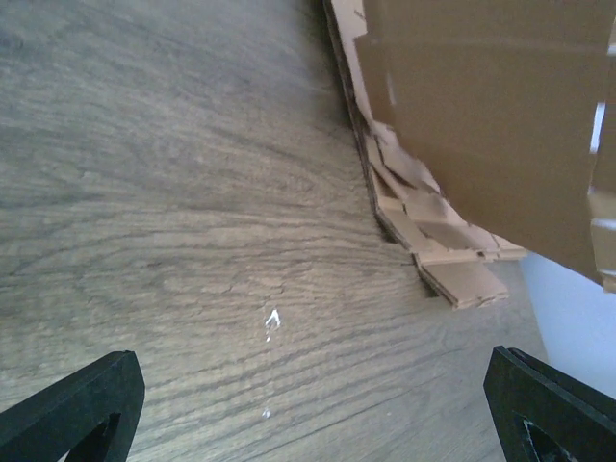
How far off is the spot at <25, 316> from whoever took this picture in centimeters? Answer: 17.1
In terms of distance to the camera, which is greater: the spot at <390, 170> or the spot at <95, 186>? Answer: spot at <390, 170>
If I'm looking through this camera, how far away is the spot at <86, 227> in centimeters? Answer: 20.1
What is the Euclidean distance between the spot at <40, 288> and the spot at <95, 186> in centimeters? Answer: 6.3
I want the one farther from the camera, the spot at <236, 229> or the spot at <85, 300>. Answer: spot at <236, 229>
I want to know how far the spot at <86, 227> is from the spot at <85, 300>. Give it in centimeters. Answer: 3.9
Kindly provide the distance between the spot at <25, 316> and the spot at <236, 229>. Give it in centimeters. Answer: 13.3
